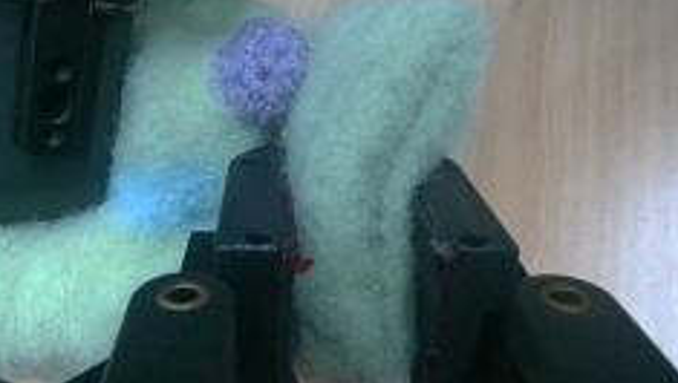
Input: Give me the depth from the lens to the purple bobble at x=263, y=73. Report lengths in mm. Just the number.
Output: 93
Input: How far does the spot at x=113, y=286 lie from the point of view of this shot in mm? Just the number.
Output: 87
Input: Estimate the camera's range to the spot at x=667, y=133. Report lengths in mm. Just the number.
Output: 227
